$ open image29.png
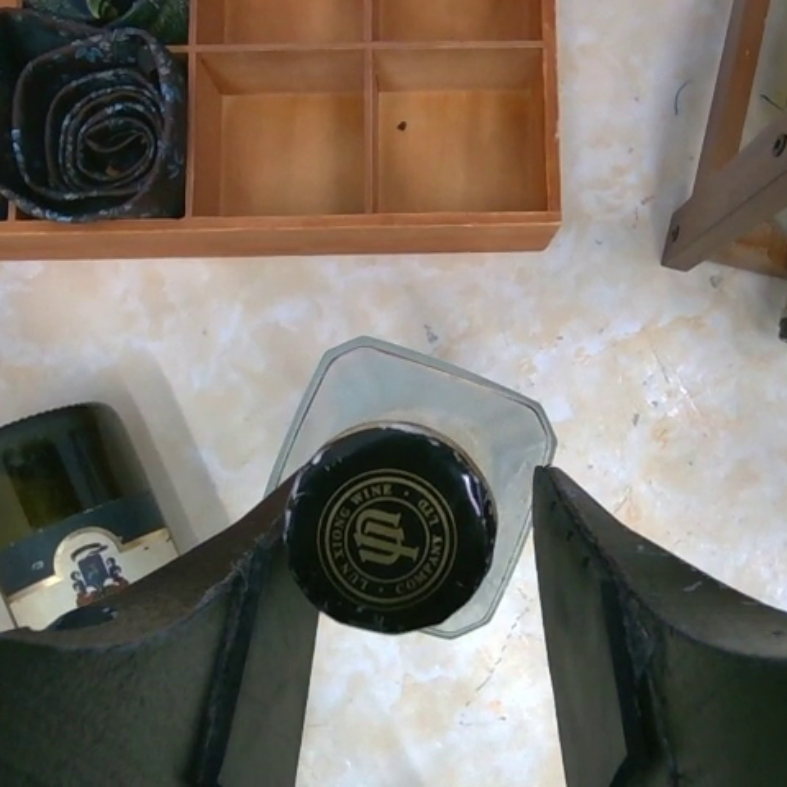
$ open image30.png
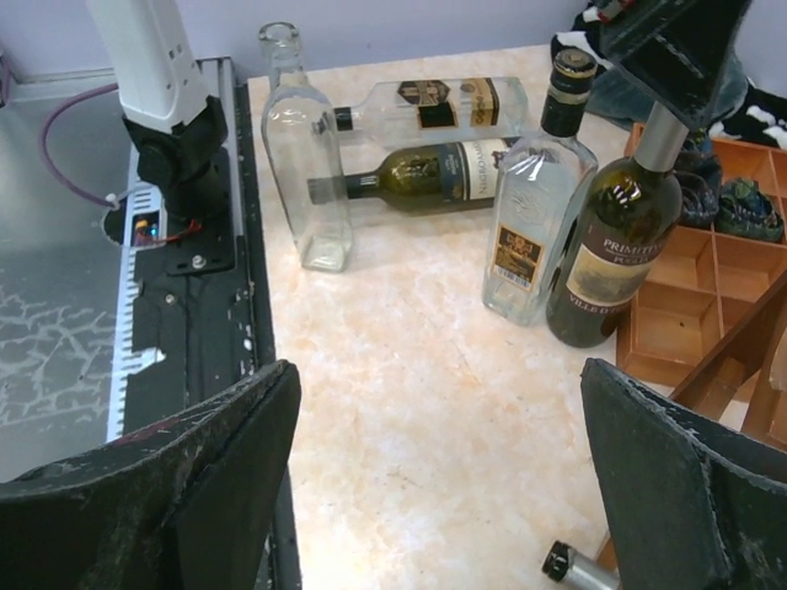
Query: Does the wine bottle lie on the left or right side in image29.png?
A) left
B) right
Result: A)
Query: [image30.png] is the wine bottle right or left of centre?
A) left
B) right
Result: B)
